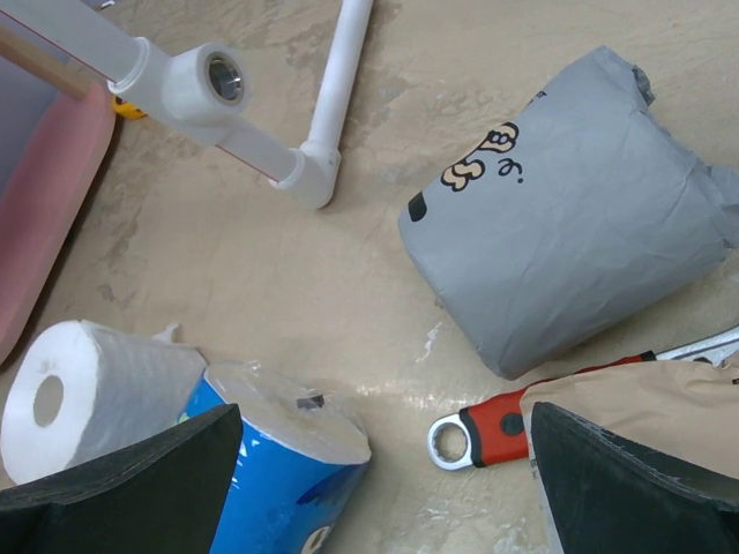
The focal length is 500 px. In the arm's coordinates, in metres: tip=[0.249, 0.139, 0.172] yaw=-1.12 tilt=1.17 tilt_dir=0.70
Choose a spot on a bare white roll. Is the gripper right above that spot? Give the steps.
Bare white roll: pixel (127, 375)
Where the gripper would land: (533, 438)
Gap right in the picture: about -0.249 m
Gap up in the picture: about 0.047 m
Picture right, in the arm's axes = (cos(yaw), sin(yaw)) = (cos(-1.12), sin(-1.12)) = (0.436, -0.900)
Picture up, in the arm's axes = (-sin(yaw), cos(yaw)) = (0.900, 0.436)
Move = gap right * picture right + gap up * picture up = -0.249 * (0.436, -0.900) + 0.047 * (0.900, 0.436) = (-0.066, 0.245) m
Target = tip + move = (0.249, 0.139) + (-0.066, 0.245) = (0.183, 0.384) m
Length of the move = sqrt((-0.066)^2 + 0.245^2) = 0.254 m
Lined up (within 0.02 m)? 0.254 >= 0.02, so no
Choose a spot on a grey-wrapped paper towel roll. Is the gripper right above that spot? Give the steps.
Grey-wrapped paper towel roll: pixel (580, 216)
Where the gripper would land: (533, 438)
Gap right in the picture: about 0.054 m
Gap up in the picture: about 0.079 m
Picture right, in the arm's axes = (cos(yaw), sin(yaw)) = (cos(-1.12), sin(-1.12)) = (0.436, -0.900)
Picture up, in the arm's axes = (-sin(yaw), cos(yaw)) = (0.900, 0.436)
Move = gap right * picture right + gap up * picture up = 0.054 * (0.436, -0.900) + 0.079 * (0.900, 0.436) = (0.095, -0.014) m
Target = tip + move = (0.249, 0.139) + (0.095, -0.014) = (0.344, 0.125) m
Length of the move = sqrt(0.095^2 + (-0.014)^2) = 0.096 m
Lined up (within 0.02 m)? 0.096 >= 0.02, so no
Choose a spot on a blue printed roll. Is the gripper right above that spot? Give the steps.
Blue printed roll: pixel (304, 453)
Where the gripper would land: (533, 438)
Gap right in the picture: about -0.090 m
Gap up in the picture: about -0.007 m
Picture right, in the arm's axes = (cos(yaw), sin(yaw)) = (cos(-1.12), sin(-1.12)) = (0.436, -0.900)
Picture up, in the arm's axes = (-sin(yaw), cos(yaw)) = (0.900, 0.436)
Move = gap right * picture right + gap up * picture up = -0.090 * (0.436, -0.900) + (-0.007) * (0.900, 0.436) = (-0.046, 0.078) m
Target = tip + move = (0.249, 0.139) + (-0.046, 0.078) = (0.203, 0.217) m
Length of the move = sqrt((-0.046)^2 + 0.078^2) = 0.091 m
Lined up (within 0.02 m)? 0.091 >= 0.02, so no
